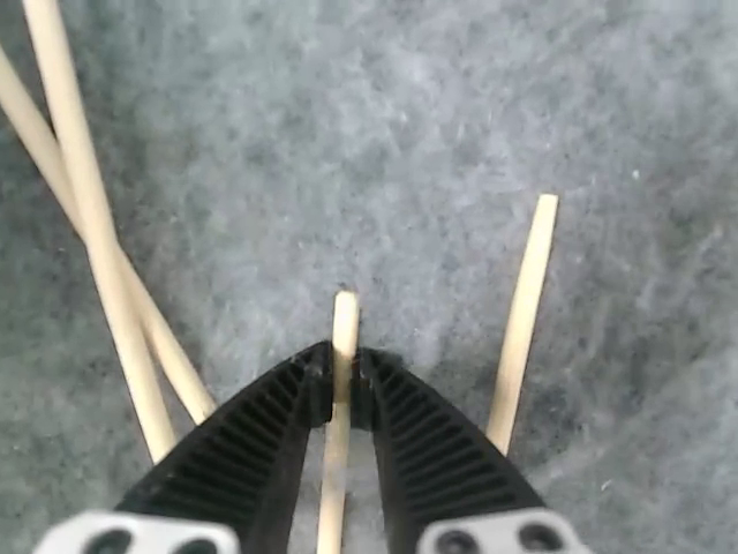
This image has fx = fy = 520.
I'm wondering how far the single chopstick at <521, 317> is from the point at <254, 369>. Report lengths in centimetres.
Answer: 6.4 cm
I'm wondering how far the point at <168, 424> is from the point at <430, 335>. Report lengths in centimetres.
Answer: 6.5 cm
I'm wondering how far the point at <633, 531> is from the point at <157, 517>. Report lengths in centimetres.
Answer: 11.3 cm
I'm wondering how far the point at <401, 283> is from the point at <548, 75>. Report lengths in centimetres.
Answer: 5.6 cm
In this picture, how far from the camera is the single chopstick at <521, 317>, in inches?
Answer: 4.8 in
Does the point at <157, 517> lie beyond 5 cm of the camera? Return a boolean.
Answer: true
